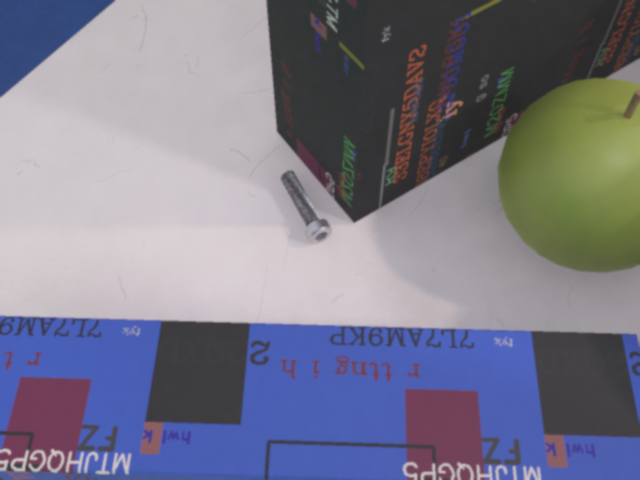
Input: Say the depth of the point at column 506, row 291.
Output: About 0.263 m.
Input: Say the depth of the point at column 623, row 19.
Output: About 0.285 m.
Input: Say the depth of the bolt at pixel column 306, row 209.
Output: About 0.273 m.
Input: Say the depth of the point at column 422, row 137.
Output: About 0.260 m.
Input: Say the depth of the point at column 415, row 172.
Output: About 0.276 m.
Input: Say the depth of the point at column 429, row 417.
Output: About 0.199 m.
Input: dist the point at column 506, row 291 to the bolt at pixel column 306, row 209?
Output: About 0.077 m.
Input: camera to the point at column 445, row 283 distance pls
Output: About 0.265 m.
